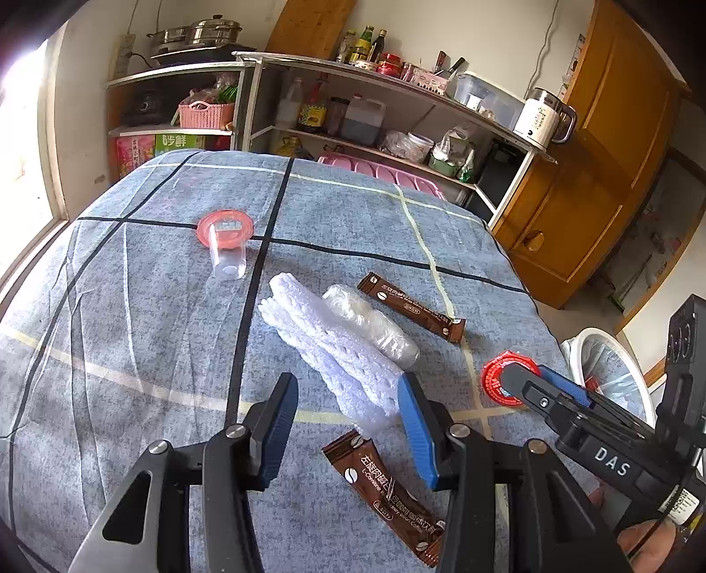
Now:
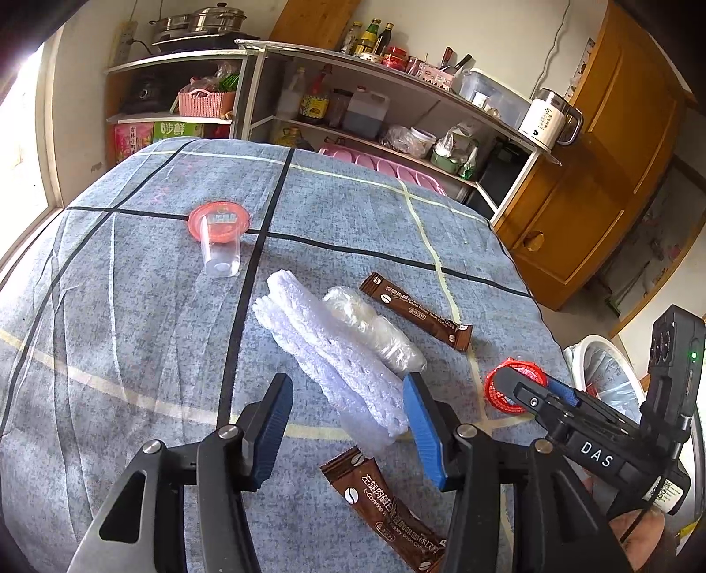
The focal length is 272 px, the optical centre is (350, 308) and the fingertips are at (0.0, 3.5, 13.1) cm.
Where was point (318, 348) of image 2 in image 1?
[317, 339]
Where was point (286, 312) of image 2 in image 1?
[287, 310]
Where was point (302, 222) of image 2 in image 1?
[302, 228]
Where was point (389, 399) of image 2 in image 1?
[383, 380]
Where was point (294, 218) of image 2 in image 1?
[295, 225]
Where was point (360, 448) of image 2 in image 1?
[359, 430]
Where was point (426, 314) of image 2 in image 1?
[420, 309]
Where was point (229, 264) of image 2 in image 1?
[236, 267]
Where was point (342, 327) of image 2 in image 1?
[339, 320]
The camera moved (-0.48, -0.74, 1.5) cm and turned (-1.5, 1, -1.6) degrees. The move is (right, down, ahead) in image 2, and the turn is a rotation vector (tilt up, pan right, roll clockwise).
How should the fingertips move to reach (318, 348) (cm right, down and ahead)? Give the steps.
In image 1: (317, 339)
Lens distortion: small
Corrected for the turn = (317, 339) rotated by (1.5, -1, 1.6) degrees = (312, 331)
Disparity in y = 331 − 348 = -17 px
Pixels from centre = 331 − 308 = 23 px
Depth = (focal length × move down − pixels from centre × move ahead) ÷ disparity = (272 × (-0.74) − 23 × 1.5) ÷ (-17) = (-201.28 − 34.5) ÷ (-17) = -235.78 ÷ (-17) = 13.9 cm
Right of the camera = (x − centre x) × depth ÷ focal length = (318 − 350) × 13.9 ÷ 272 = -1.6 cm
Down from the camera = (y − centre y) × depth ÷ focal length = (348 − 308) × 13.9 ÷ 272 = 2.0 cm
From the fingertips = (right, down, depth) − fingertips = (-1.6, 2.0, 13.9) − (0.0, 3.5, 13.1) = (-1.6, -1.5, 0.8) cm
Between the fingers? maybe
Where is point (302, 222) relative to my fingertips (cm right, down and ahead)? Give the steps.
In image 1: (302, 228)
Lens distortion: small
Corrected for the turn = (302, 228) rotated by (1.5, -1, 1.6) degrees = (299, 219)
Disparity in x = 299 − 302 = -3 px, too small to triangulate
Depth by eye ≈ 24.2 cm
Right of the camera ≈ -4.5 cm
Down from the camera ≈ -8.1 cm
From the fingertips = (right, down, depth) − fingertips = (-4.5, -8.1, 24.2) − (0.0, 3.5, 13.1) = (-4.5, -11.6, 11.1) cm
Between the fingers? no
